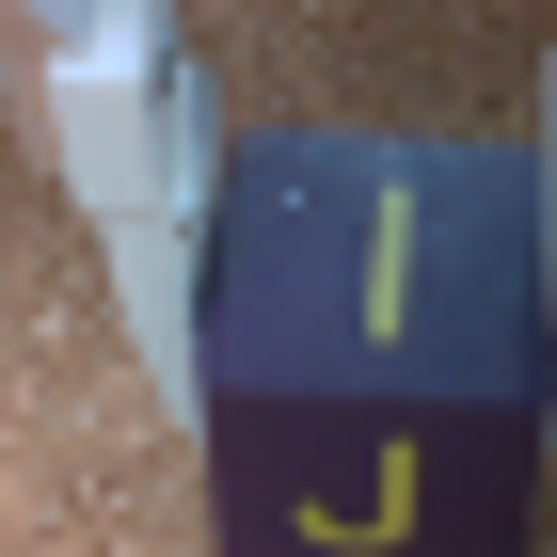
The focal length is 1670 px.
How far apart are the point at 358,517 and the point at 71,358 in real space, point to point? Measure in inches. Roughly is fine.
2 inches
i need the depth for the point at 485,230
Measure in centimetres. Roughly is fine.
17 centimetres
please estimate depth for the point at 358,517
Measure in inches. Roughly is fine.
7 inches
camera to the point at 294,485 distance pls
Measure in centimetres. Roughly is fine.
18 centimetres
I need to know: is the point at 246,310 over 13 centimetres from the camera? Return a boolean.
True
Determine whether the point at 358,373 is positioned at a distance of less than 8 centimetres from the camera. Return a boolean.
False
